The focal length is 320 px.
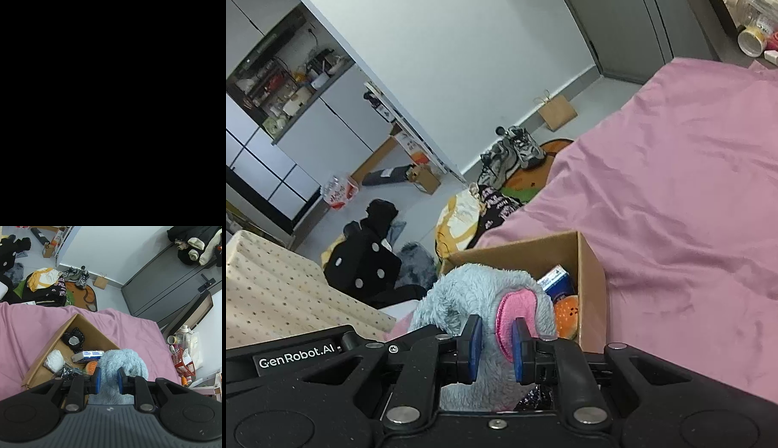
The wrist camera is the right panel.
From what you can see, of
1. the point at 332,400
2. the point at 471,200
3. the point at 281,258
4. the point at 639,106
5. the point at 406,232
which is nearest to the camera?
the point at 332,400

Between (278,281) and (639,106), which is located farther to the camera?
(278,281)

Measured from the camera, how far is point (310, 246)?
2.095 metres

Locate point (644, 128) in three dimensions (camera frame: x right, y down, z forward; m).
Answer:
(0.203, -0.139, 0.408)

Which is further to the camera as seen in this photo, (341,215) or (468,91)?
(341,215)

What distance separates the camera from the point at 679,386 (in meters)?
0.058

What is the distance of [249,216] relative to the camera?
6.884ft

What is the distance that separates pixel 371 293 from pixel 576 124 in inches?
41.78

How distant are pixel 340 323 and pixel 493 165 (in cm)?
82.8

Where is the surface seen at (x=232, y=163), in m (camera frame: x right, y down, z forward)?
(-2.259, -0.565, 1.914)

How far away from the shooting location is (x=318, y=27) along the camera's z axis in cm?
184.3

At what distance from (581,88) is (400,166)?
3.862 ft

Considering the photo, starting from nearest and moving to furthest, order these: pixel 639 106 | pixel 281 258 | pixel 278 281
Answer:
pixel 639 106 < pixel 278 281 < pixel 281 258

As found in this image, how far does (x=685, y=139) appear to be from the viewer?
1.177 feet

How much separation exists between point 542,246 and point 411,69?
1029mm

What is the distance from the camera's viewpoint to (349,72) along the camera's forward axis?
1.804m

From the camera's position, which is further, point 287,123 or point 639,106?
point 287,123

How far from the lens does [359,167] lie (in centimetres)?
214.7

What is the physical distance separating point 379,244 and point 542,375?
120.6 cm

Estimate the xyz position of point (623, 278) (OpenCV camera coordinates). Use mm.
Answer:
(124, 53, 304)

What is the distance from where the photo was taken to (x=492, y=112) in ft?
4.207

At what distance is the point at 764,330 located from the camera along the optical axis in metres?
0.187

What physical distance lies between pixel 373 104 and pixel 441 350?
4.913 ft
